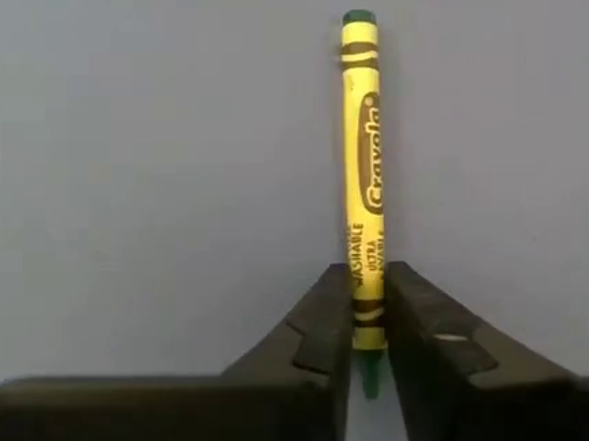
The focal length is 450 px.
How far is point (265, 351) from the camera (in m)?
0.064
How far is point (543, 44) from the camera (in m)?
0.107
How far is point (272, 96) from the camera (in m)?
0.106
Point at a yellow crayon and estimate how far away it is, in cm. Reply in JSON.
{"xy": [361, 157], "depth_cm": 9.4}
